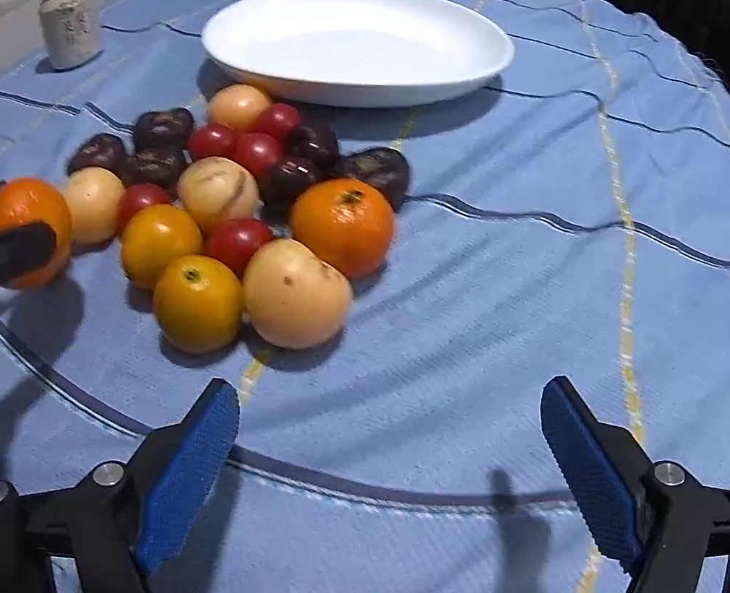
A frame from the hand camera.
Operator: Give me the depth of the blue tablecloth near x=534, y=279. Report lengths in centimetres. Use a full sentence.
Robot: The range from the camera to the blue tablecloth near x=534, y=279 is 20.3 cm.
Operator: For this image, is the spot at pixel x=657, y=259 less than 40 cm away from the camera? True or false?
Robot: true
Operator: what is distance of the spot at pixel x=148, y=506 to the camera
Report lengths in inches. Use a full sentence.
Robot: Seen from the camera, the spot at pixel x=148, y=506 lies at a depth of 2.7 in.
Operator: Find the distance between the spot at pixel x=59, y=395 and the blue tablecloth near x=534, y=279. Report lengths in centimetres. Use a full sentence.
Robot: A straight line from the spot at pixel x=59, y=395 to the blue tablecloth near x=534, y=279 would be 22.2 cm long.
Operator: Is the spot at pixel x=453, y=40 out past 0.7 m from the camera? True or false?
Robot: false
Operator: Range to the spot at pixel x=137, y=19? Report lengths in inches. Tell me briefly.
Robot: The spot at pixel x=137, y=19 sits 16.7 in from the camera.
